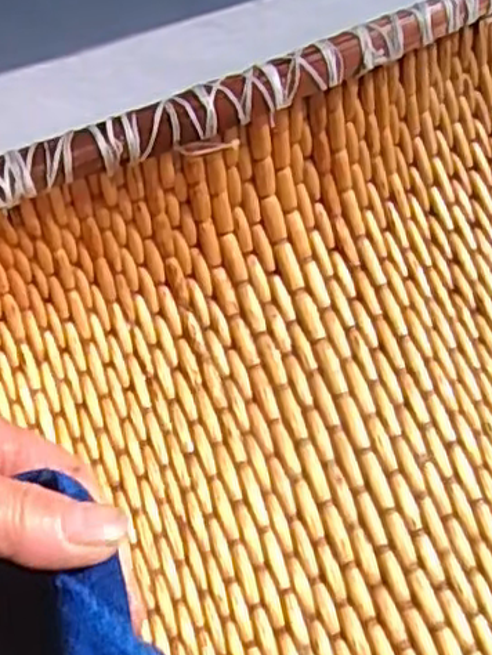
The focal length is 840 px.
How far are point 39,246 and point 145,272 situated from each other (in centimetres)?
6.6

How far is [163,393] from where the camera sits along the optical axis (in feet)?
1.589

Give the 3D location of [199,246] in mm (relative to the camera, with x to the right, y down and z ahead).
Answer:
(-27, -48, 489)

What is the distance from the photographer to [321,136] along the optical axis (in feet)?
1.575

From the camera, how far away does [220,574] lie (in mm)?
452

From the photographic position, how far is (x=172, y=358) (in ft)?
1.611

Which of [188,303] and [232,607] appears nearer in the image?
[232,607]

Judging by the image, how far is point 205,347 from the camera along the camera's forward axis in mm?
493

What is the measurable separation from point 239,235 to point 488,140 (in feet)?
0.565

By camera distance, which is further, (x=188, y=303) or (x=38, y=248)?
(x=188, y=303)

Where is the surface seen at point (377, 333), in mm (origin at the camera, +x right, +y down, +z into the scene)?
(77, 2, 502)

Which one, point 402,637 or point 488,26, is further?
point 488,26

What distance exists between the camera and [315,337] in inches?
19.60

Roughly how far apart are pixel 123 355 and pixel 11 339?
6.3 cm

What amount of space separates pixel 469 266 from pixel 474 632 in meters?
0.200

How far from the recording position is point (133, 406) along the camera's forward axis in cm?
48.2

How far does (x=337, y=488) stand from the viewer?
1.535ft

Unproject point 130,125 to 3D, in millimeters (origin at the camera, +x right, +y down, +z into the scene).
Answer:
(-58, -101, 412)

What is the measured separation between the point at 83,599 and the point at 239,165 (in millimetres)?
284

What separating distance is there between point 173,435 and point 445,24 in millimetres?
279

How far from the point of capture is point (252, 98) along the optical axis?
430 millimetres
